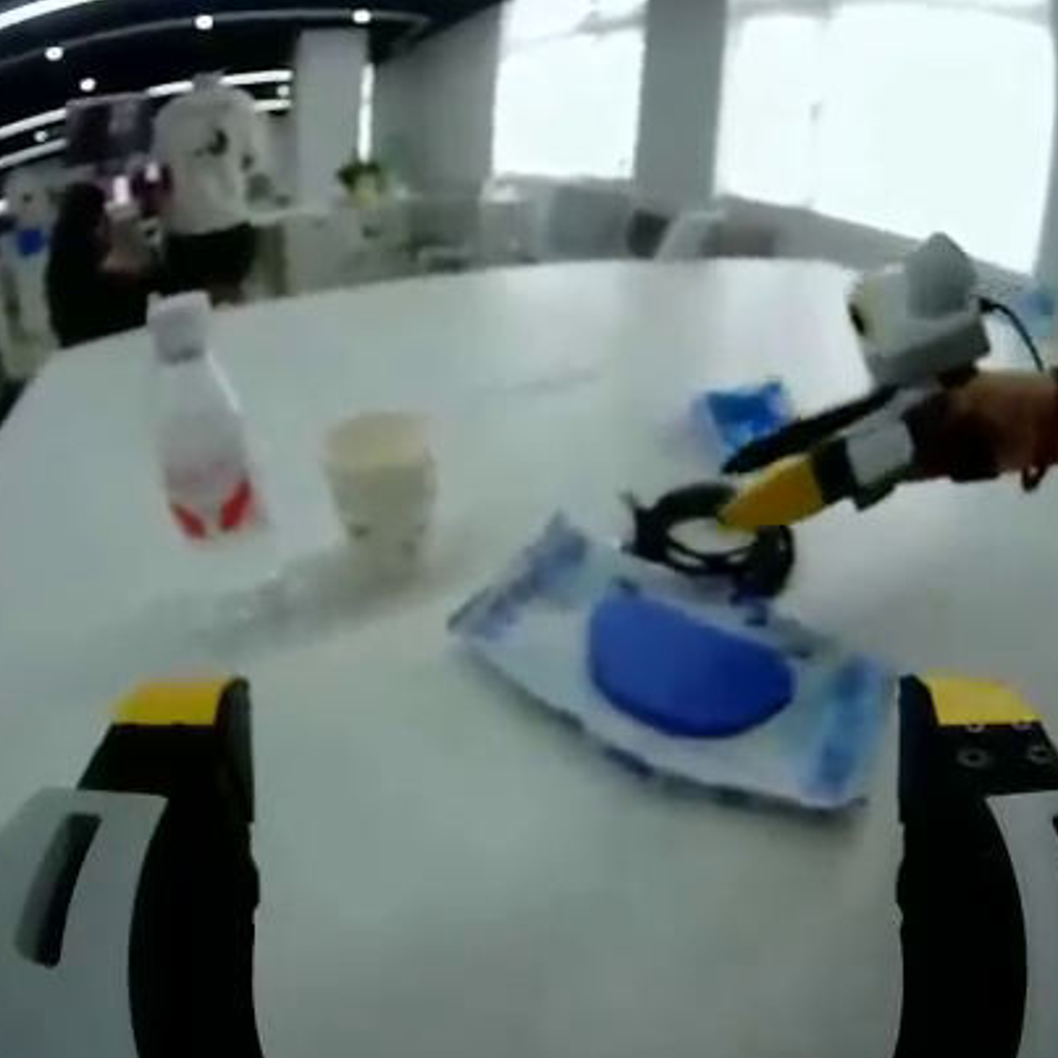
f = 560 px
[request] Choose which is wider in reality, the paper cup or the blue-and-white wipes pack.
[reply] The blue-and-white wipes pack.
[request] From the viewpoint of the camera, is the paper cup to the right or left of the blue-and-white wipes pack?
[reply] Left.
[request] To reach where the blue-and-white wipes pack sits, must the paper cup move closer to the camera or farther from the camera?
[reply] Closer.
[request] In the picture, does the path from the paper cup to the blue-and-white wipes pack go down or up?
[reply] Down.
